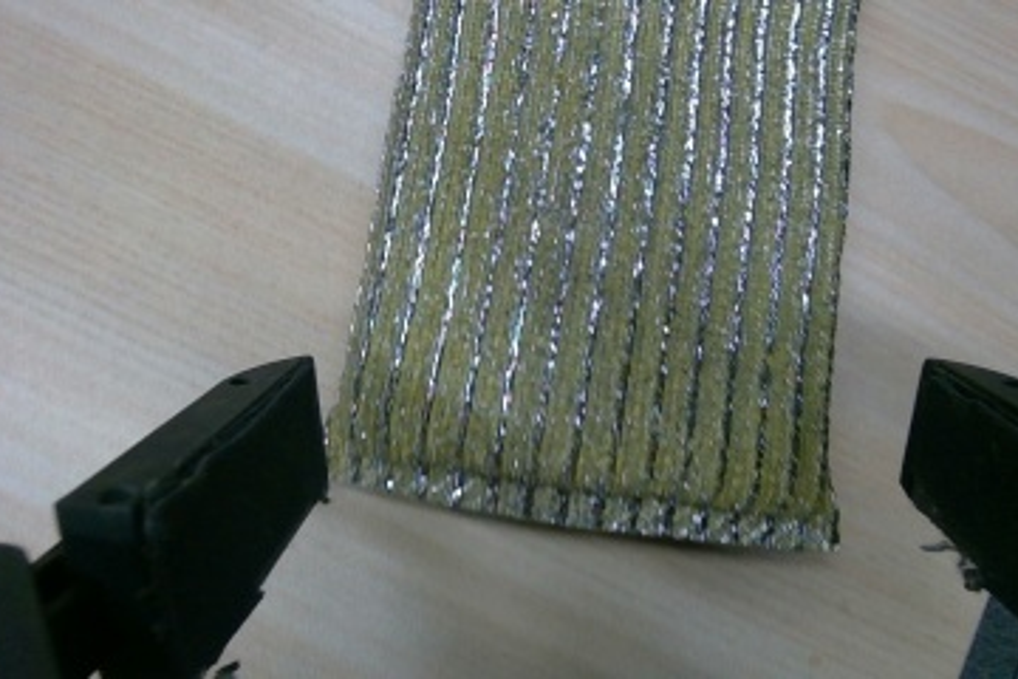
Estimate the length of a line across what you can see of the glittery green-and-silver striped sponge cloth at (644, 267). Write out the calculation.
Real size ~ 9.5 cm
Opposite edges: (369, 257), (838, 275)
Size in the image = sqrt((838 - 369)**2 + (275 - 257)**2) = 469 px
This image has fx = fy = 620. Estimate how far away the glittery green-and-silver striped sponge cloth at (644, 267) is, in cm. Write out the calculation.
Distance from the camera = focal length * real size / size in the image = 620 * 9.5 / 469 = 12.6 cm
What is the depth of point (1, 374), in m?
0.12
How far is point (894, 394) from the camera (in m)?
0.13
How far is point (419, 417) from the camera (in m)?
0.12
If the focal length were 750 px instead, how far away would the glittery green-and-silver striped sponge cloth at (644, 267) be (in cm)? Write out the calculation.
Distance from the camera = focal length * real size / size in the image = 750 * 9.5 / 469 = 15.2 cm
